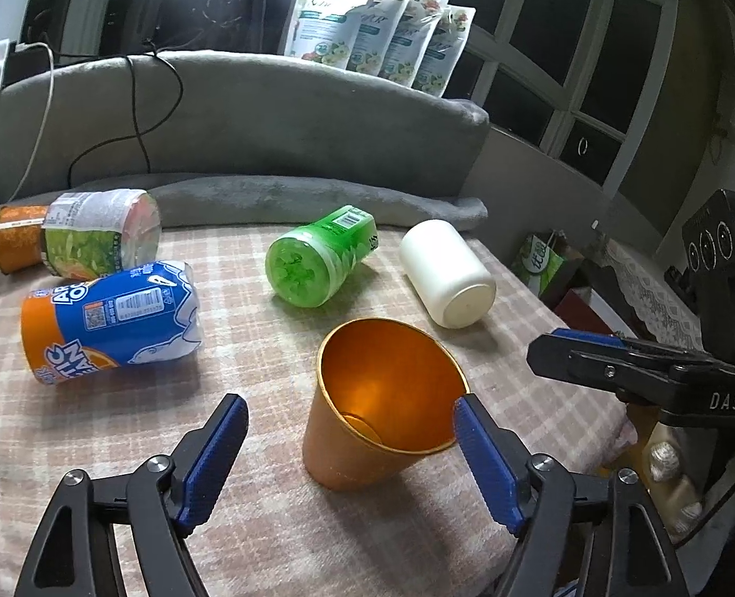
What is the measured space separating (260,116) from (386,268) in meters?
0.234

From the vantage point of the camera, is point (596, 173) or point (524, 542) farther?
point (596, 173)

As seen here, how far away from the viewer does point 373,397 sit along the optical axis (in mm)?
182

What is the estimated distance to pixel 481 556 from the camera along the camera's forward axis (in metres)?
0.145

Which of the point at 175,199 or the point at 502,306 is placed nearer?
the point at 175,199

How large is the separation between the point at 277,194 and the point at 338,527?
0.338m

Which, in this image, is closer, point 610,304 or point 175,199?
point 175,199

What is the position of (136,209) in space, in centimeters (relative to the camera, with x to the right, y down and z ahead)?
(-17.8, -7.1, 19.7)

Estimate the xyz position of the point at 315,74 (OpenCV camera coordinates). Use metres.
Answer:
(-0.057, -0.265, 0.311)

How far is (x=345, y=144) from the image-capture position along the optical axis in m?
0.391

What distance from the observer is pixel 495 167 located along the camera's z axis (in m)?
0.534

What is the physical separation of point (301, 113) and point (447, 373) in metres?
0.340

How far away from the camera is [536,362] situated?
12.3cm

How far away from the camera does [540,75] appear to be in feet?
3.963

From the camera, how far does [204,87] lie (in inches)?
10.34

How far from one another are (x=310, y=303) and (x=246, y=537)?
18.4 centimetres

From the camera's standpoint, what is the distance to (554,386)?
290 millimetres

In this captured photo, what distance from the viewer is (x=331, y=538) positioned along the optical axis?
0.456 feet

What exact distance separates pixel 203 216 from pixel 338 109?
8.23 inches

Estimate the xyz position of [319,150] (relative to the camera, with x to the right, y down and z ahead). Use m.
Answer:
(-0.059, -0.191, 0.383)

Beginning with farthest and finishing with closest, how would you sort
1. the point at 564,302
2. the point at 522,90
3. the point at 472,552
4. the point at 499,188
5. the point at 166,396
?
the point at 522,90
the point at 564,302
the point at 499,188
the point at 166,396
the point at 472,552

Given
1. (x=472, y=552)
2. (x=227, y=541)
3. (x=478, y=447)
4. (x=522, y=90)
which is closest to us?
(x=478, y=447)

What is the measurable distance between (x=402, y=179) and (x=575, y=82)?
71.86 inches
